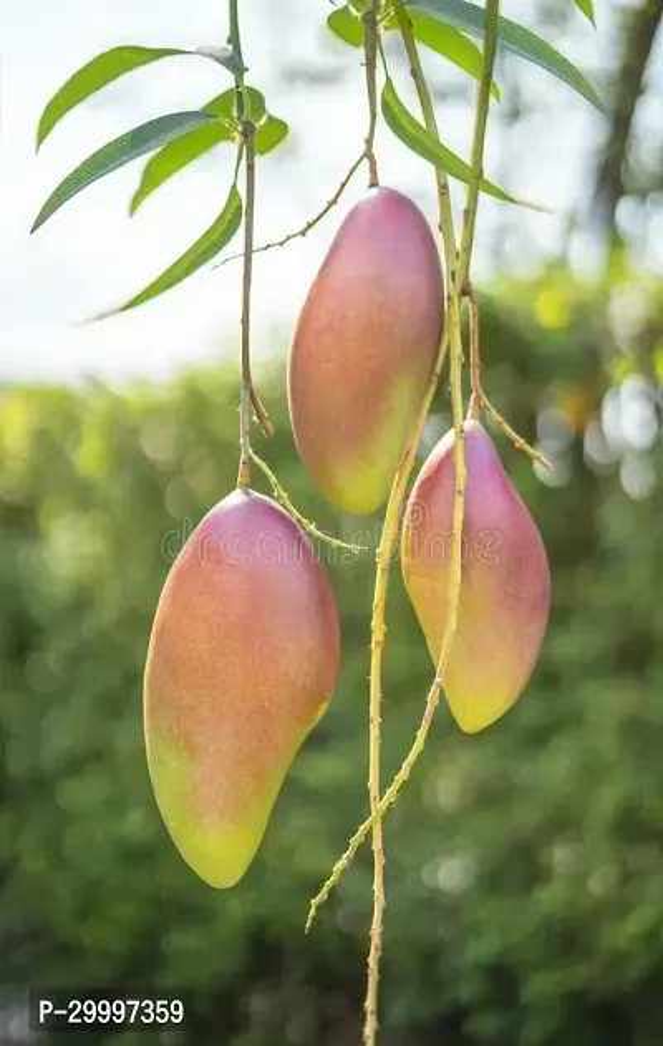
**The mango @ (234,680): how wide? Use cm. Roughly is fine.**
6 centimeters

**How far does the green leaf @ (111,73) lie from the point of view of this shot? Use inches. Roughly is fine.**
31 inches

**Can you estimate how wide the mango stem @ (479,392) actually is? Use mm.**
4 millimeters

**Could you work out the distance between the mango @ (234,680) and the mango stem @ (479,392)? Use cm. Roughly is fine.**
15 centimeters

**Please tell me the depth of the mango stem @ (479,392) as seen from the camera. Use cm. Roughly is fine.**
76 centimeters

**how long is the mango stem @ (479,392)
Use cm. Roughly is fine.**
8 centimeters

